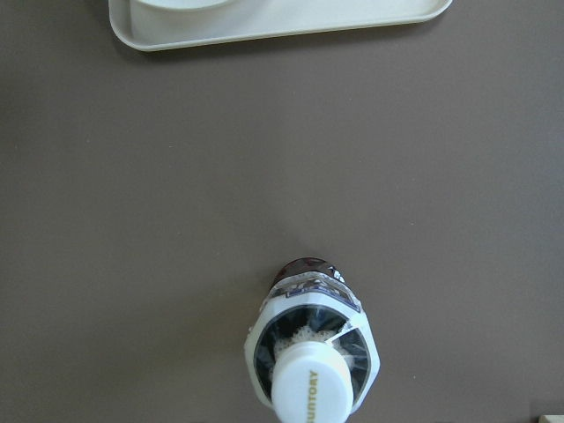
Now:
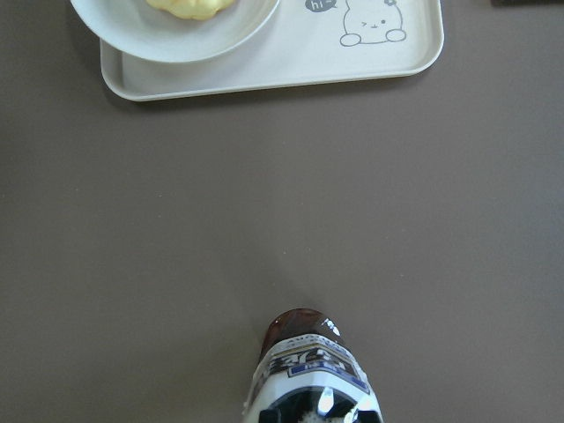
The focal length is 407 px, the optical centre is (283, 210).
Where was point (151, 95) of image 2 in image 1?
[158, 45]
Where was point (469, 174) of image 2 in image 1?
[481, 125]
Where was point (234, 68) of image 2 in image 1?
[242, 16]
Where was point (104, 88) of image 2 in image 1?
[112, 39]
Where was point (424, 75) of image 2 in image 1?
[437, 21]
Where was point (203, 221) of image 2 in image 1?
[210, 172]
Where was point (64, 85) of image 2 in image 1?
[73, 36]
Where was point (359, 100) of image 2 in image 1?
[369, 48]
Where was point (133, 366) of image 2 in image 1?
[143, 312]
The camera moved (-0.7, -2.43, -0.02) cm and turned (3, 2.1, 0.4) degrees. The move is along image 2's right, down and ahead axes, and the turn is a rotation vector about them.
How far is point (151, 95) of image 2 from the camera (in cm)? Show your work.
Same point in image 1: (158, 45)
Lens distortion: small
With the camera's turn undone = (158, 45) rotated by (-3, -2.1, -0.4) degrees = (143, 68)
Disparity in y = 68 - 95 = -27 px
Pixels from centre = 68 - 210 = -142 px
Depth = (focal length * move down - pixels from centre * move ahead) / disparity = (407 * (-2.43) - (-142) * (-0.02)) / (-27) = (-989.01 - 2.84) / (-27) = -991.85 / (-27) = 36.7 cm
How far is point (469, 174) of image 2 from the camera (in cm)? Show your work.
Same point in image 1: (481, 125)
Lens distortion: small
With the camera's turn undone = (481, 125) rotated by (-3, -2.1, -0.4) degrees = (461, 147)
Disparity in y = 147 - 174 = -27 px
Pixels from centre = 147 - 210 = -63 px
Depth = (focal length * move down - pixels from centre * move ahead) / disparity = (407 * (-2.43) - (-63) * (-0.02)) / (-27) = (-989.01 - 1.26) / (-27) = -990.27 / (-27) = 36.7 cm
